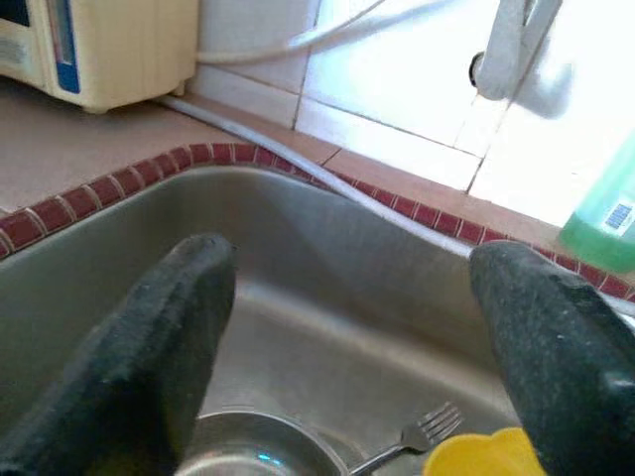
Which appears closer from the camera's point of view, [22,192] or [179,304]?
[179,304]

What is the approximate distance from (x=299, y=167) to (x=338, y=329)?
0.529 ft

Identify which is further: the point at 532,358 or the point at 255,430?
the point at 255,430

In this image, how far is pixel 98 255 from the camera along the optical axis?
0.847 ft

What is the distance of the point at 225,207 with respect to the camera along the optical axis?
35.4 cm

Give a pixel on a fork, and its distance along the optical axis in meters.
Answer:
[423, 436], 0.329 meters

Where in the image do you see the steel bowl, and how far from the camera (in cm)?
(263, 446), 28.2 cm

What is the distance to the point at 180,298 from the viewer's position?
0.067m

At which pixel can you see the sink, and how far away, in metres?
(327, 268), 0.371 metres

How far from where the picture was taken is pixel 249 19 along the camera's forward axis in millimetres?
390

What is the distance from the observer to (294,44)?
38.3 centimetres

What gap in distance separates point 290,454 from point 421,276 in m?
0.174

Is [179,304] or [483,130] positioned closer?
[179,304]

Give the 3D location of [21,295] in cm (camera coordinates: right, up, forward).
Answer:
(-16.0, -3.4, 21.2)

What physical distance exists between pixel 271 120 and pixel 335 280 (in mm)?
188

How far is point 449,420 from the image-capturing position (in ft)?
1.123

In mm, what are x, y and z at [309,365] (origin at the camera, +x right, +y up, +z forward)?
(-7, -121, 359)

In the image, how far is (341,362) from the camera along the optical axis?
0.368 metres

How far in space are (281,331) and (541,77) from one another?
325 mm

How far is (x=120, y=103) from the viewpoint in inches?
12.33
